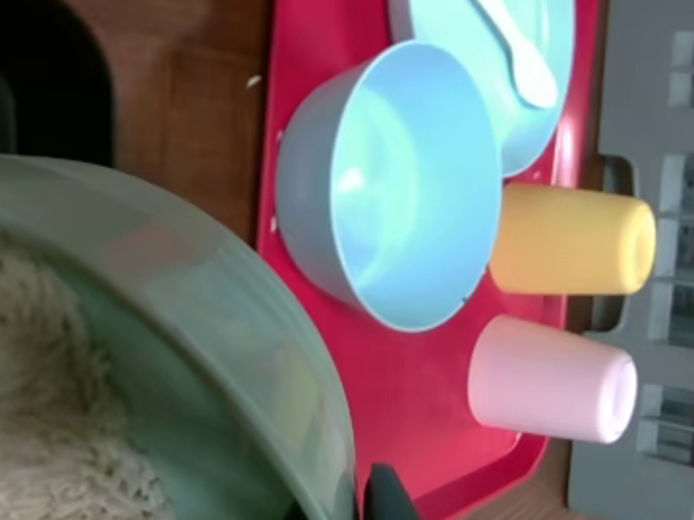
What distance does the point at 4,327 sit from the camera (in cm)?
9.8

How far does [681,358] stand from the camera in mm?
485

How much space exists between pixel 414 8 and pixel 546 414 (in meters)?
0.23

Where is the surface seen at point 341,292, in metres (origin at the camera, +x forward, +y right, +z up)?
(0.245, -0.002, -0.013)

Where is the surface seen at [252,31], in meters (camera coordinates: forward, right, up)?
(0.246, -0.037, 0.089)

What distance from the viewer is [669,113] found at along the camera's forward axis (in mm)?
488

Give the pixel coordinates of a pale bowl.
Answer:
(223, 385)

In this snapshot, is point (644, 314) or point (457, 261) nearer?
point (457, 261)

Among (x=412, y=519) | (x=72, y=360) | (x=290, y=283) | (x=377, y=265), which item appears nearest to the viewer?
(x=412, y=519)

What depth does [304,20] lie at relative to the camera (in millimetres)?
264

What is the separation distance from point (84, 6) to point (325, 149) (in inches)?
3.46

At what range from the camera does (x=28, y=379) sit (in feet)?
0.33

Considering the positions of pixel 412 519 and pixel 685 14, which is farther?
pixel 685 14

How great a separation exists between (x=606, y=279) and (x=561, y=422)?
0.09 m

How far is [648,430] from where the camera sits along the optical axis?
1.653 ft

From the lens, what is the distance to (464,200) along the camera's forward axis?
296 millimetres

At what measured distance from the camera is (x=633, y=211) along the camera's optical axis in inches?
13.61
